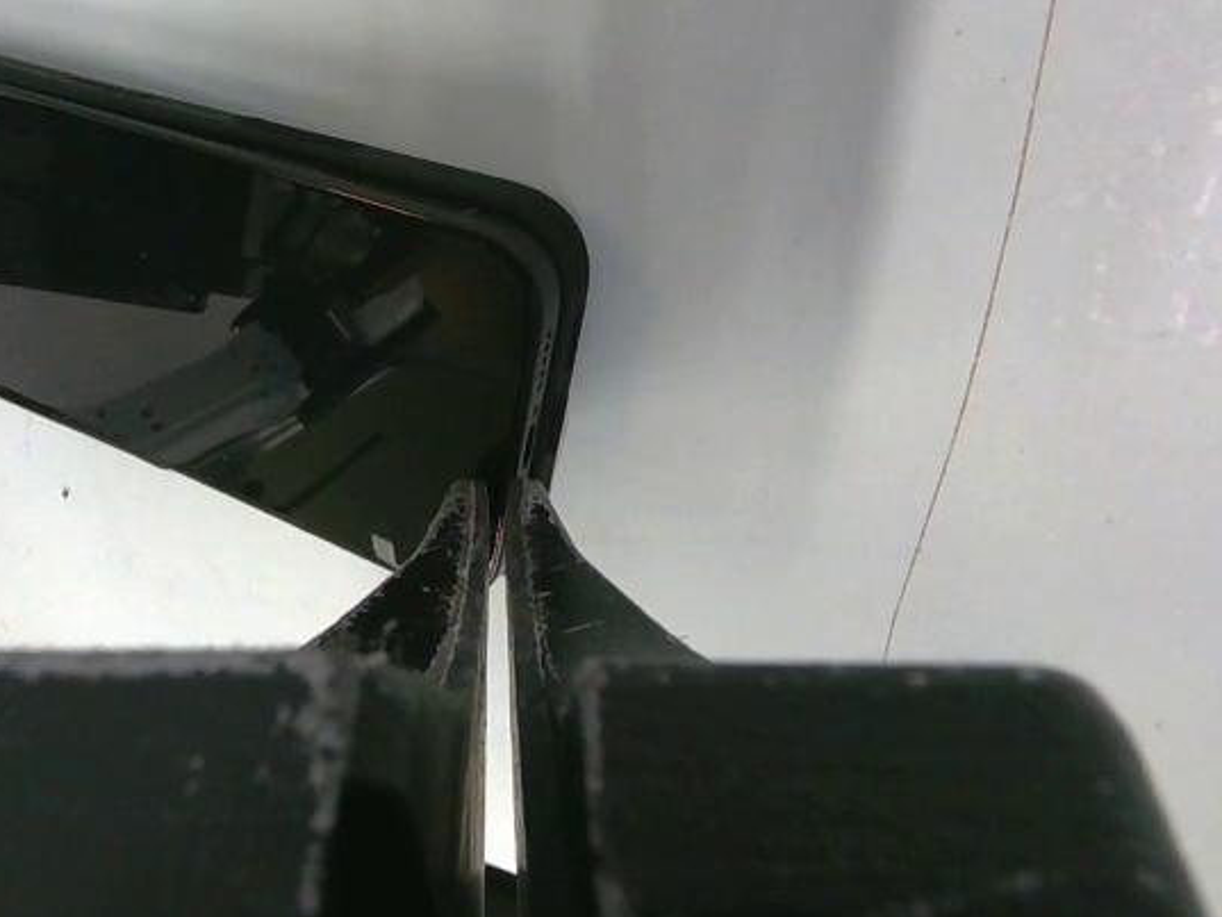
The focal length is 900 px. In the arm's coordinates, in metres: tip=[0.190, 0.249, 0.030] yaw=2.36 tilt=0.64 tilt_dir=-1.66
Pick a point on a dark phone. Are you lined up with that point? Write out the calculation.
Dark phone: pixel (321, 333)
Spot straight below the gripper: (543, 448)
Error right in the picture ≈ -0.044 m
Error up in the picture ≈ 0.017 m
Picture right, in the arm's axes = (cos(yaw), sin(yaw)) = (cos(2.36), sin(2.36)) = (-0.710, 0.704)
Picture up, in the arm's axes = (-sin(yaw), cos(yaw)) = (-0.704, -0.710)
Move = error right × picture right + error up × picture up = -0.044 × (-0.710, 0.704) + 0.017 × (-0.704, -0.710) = (0.019, -0.043) m
New position = tip + move = (0.190, 0.249) + (0.019, -0.043) = (0.209, 0.206) m
Distance to move = √(0.019² + (-0.043)²) = 0.047 m
Lined up (within 0.02 m)? 0.047 ≥ 0.02, so no
